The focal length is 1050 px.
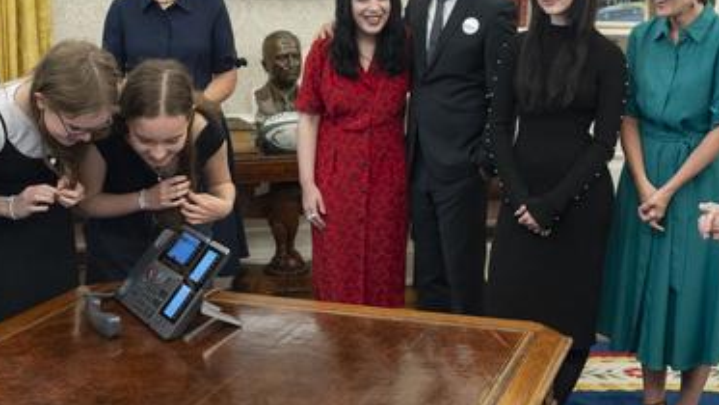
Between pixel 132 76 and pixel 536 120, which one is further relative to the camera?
pixel 536 120

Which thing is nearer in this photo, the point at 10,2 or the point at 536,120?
the point at 536,120

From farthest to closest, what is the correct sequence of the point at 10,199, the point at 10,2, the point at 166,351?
1. the point at 10,2
2. the point at 10,199
3. the point at 166,351

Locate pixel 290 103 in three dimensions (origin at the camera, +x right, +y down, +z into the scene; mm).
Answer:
(-306, -437, 4610)

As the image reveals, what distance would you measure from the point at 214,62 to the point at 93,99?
60.3 inches

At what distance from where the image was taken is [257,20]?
5016mm

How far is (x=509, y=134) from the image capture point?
3038 millimetres

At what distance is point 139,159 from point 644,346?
157 cm

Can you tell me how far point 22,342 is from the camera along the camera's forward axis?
2.00 m

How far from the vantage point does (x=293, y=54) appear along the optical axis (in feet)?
15.1

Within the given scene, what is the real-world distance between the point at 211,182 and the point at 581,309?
1134 mm

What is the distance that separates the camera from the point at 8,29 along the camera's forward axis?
4405 millimetres

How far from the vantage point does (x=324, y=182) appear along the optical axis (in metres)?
3.34

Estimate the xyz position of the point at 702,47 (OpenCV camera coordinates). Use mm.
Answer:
(945, -430, 2951)

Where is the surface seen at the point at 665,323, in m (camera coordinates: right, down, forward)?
(0.88, 0.34, 3.11)

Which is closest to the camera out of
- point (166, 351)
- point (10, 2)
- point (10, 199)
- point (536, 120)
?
point (166, 351)

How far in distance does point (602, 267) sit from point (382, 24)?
0.97 m

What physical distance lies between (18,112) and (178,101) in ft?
1.20

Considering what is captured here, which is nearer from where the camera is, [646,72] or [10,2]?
[646,72]

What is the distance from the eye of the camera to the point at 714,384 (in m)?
3.96

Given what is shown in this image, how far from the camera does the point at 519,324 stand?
2155mm

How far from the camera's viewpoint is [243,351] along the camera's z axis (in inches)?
77.4

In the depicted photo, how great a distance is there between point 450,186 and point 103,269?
3.66 ft
